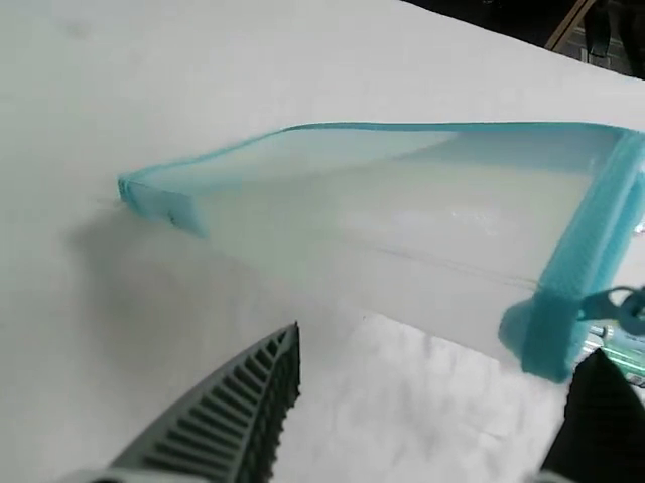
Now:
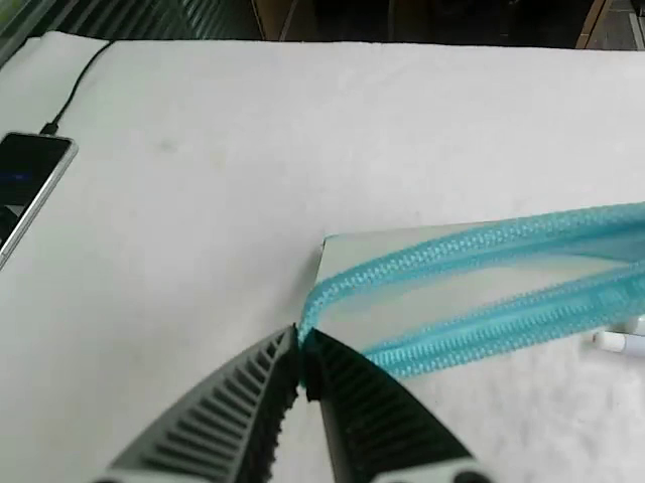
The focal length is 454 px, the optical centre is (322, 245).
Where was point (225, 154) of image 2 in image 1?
[123, 69]
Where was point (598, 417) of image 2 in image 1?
[492, 436]
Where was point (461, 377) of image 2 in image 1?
[357, 377]
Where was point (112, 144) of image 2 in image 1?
out of view
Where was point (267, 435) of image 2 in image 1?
on the gripper
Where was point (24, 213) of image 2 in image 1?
out of view
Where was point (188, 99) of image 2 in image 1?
out of view
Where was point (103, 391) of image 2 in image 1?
out of view
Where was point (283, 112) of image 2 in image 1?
[206, 36]
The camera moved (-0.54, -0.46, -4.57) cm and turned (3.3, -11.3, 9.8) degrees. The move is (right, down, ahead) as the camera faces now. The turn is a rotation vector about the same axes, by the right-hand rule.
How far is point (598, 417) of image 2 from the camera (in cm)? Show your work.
Same point in image 1: (492, 436)
Lens distortion: small
Corrected for the turn = (492, 436) rotated by (-3.3, 11.3, -9.8) degrees = (648, 446)
Parallax in x = 648 - 598 = 50 px
Pixels from centre = 648 - 322 = 326 px
Depth = (focal length * move right - pixels from centre * move ahead) / parallax = (454 * (-0.54) - 326 * (-4.57)) / 50 = (-245.16 - (-1489.82)) / 50 = 1244.66 / 50 = 24.9 cm
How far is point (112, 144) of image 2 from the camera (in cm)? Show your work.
Same point in image 1: out of view, so can't triangulate
Estimated depth: about 41.0 cm
